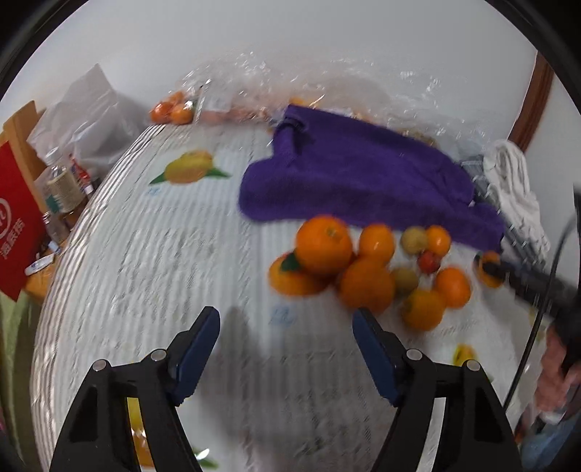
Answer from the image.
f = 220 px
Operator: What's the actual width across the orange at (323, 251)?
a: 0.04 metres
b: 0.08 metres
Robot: a
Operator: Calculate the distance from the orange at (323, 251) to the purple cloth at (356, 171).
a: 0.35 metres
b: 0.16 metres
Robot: b
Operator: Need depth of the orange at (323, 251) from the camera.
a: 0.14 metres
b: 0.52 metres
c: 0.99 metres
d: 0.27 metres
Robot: a
